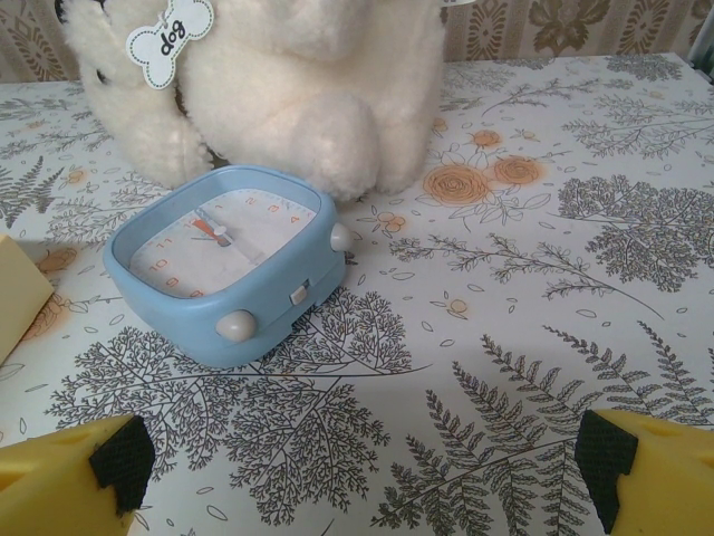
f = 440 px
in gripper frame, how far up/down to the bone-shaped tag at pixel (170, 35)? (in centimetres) up: 8.6
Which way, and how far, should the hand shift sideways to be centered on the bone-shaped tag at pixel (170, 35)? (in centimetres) left: 9.5
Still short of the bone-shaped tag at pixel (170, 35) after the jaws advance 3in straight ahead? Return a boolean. True
